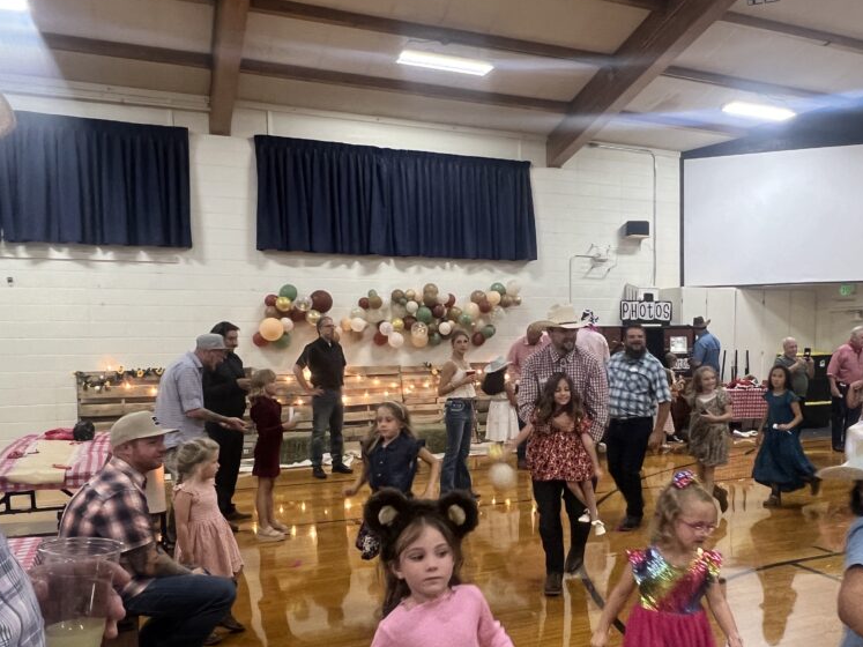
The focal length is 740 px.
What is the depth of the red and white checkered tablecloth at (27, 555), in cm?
326.0
